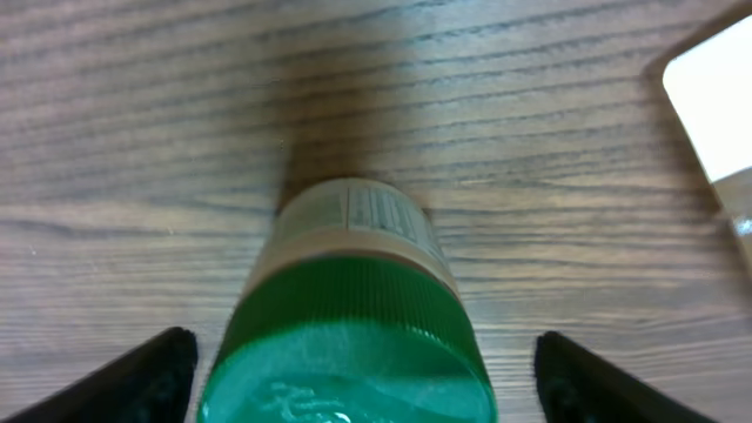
The green ribbed cap at (348, 348) sits 2.7 cm from the gripper's fingertips.
